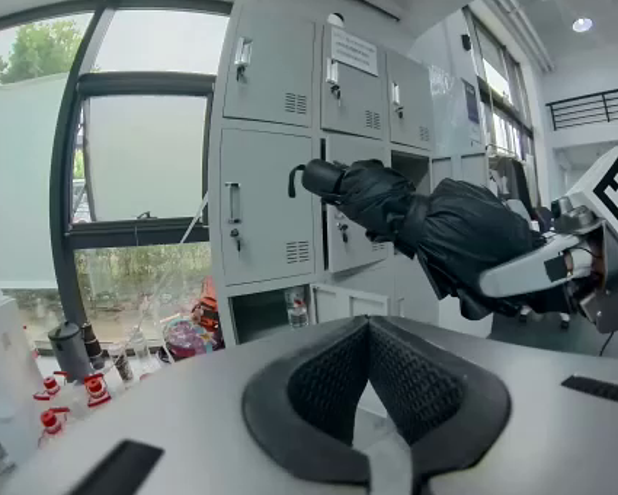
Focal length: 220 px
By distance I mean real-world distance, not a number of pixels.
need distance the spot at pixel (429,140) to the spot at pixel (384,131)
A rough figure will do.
29 cm
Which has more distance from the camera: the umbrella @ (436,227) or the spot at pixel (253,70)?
the spot at pixel (253,70)
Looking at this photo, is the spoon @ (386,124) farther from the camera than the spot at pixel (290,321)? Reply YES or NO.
not in the image
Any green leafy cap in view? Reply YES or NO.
NO
